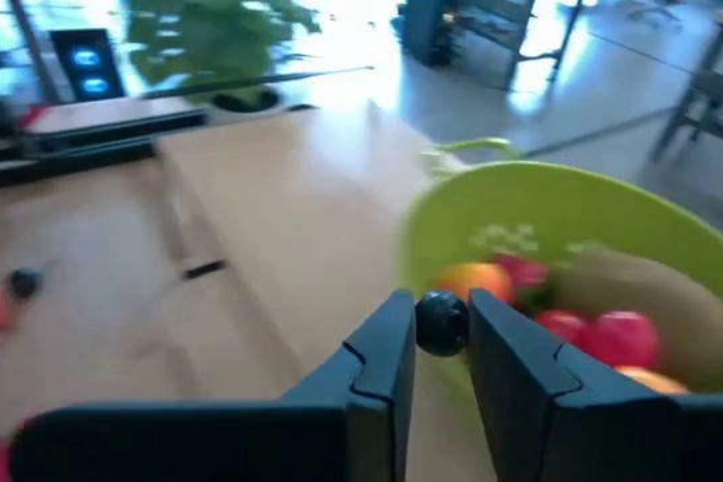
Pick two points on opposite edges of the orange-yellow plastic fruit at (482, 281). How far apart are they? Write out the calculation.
True span ≈ 3.3 cm
Edge pixels: (437, 280), (510, 283)
Span in the image = √((510 - 437)² + (283 - 280)²) = 73 px
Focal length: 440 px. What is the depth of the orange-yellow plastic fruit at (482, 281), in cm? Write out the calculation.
Distance from the camera = focal length × true span / span in the image = 440 × 3.3 / 73 = 19.9 cm
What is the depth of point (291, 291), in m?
0.226
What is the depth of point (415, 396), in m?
0.349
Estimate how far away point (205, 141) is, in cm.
32.3
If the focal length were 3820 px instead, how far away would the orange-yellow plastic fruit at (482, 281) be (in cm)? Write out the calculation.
Distance from the camera = focal length × true span / span in the image = 3820 × 3.3 / 73 = 172.7 cm
